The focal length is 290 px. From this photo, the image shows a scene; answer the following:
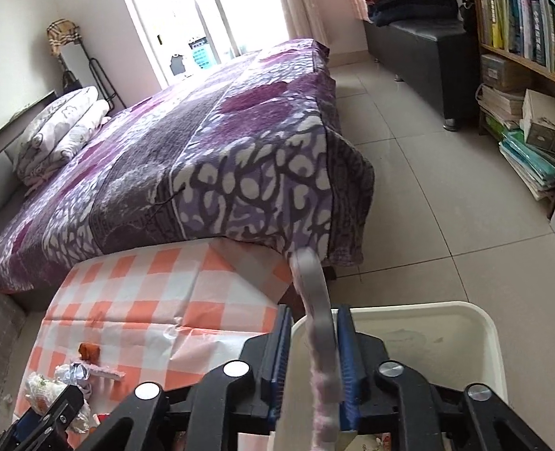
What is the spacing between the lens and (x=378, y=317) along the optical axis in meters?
0.29

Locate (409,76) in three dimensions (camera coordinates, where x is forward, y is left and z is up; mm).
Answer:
(1177, -611, 739)

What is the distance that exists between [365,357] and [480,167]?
3.078 ft

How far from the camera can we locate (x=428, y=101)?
1019mm

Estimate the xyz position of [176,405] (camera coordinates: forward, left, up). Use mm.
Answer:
(67, 30, -49)

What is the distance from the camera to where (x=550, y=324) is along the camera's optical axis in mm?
365

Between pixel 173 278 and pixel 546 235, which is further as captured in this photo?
pixel 546 235

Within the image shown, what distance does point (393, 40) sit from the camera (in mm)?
1169

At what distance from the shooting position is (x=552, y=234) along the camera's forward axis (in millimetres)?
492

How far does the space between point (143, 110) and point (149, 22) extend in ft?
4.76

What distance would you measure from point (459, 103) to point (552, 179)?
1.625 ft

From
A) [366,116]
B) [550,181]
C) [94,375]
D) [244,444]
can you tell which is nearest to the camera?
[244,444]

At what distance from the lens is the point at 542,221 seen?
0.53m

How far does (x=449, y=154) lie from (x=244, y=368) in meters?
1.01

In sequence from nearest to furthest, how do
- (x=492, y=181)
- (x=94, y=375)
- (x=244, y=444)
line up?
(x=244, y=444), (x=94, y=375), (x=492, y=181)

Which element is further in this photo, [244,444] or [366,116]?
[366,116]

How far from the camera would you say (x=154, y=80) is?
2.26 metres

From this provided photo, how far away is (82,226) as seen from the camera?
587 millimetres

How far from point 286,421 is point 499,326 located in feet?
1.53

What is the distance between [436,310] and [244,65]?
1295 mm

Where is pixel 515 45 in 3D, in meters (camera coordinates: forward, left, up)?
(0.510, -0.667, 0.556)

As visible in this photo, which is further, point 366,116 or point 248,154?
point 366,116

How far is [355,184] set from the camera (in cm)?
47.8
